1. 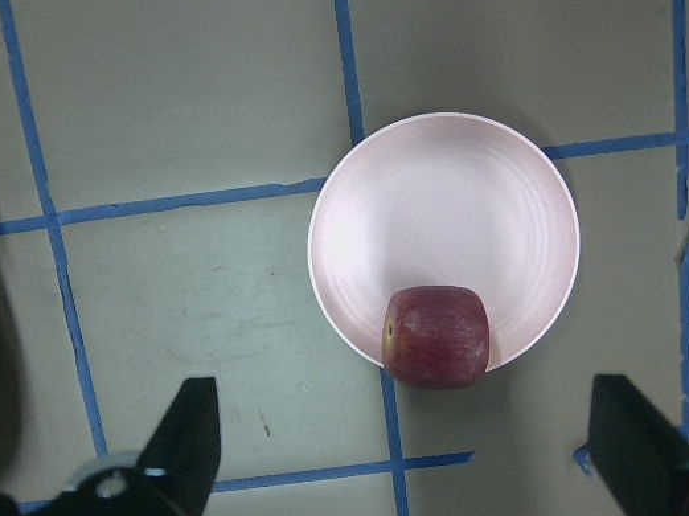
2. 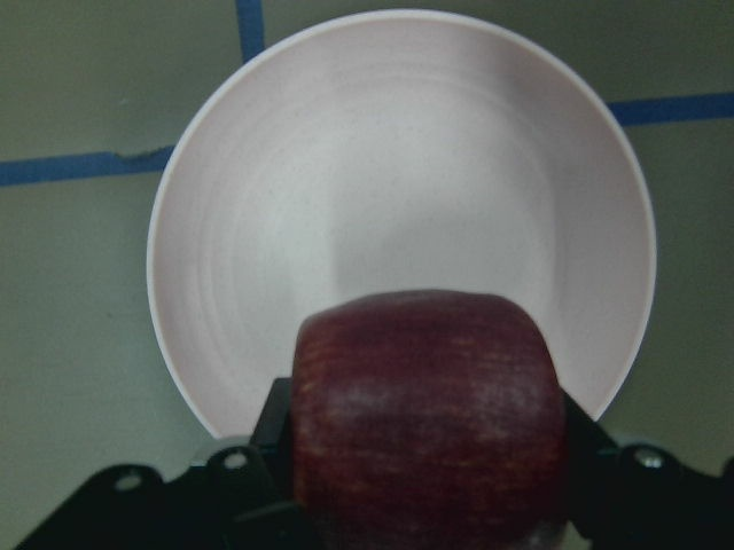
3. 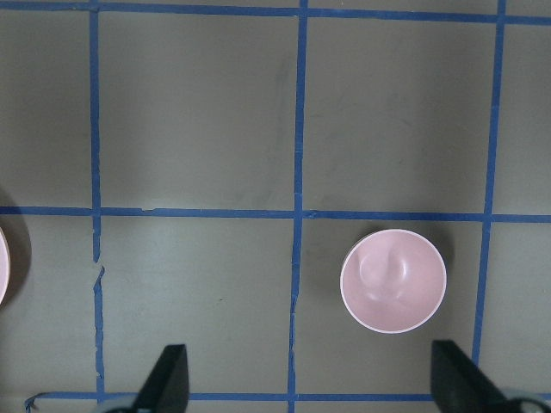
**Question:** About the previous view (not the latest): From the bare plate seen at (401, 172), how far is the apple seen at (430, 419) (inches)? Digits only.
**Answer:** 4.9

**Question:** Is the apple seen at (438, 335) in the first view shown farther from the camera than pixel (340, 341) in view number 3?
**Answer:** no

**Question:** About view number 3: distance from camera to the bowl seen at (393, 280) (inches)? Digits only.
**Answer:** 19.5

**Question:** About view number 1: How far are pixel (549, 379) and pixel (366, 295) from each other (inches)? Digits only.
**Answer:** 6.4

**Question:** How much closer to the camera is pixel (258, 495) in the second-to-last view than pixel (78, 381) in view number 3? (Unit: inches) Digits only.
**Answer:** 16.2

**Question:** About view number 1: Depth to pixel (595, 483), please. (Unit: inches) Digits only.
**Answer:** 20.1

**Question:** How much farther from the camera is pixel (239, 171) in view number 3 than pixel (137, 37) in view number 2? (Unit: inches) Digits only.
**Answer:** 10.7

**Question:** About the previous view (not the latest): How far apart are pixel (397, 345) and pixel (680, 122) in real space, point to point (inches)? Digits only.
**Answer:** 6.7

